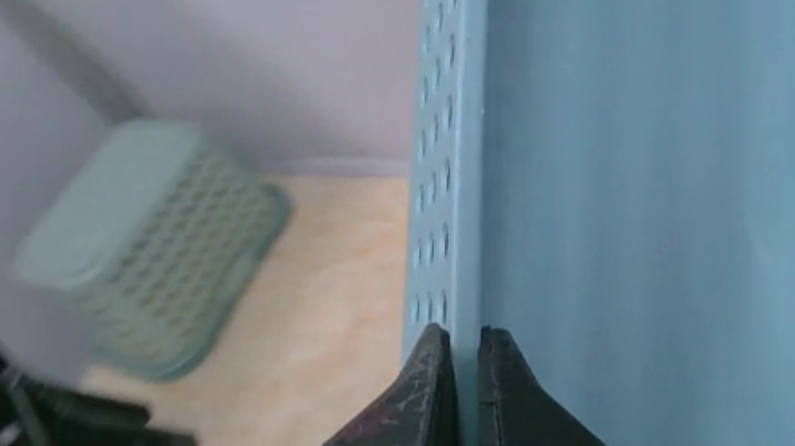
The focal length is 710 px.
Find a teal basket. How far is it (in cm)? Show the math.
Pixel: (153, 243)
Opposite edges: (91, 329), (222, 153)
Apparent span = sqrt((222 - 91)**2 + (329 - 153)**2) = 219 px
True span ~ 25.0 cm
Distance from the camera = focal length * true span / apparent span = 710 * 25.0 / 219 = 81.1 cm
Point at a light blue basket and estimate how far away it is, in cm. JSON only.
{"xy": [766, 234], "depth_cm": 25.7}
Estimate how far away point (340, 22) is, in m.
0.748
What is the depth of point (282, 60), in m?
0.825
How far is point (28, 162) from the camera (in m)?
0.898
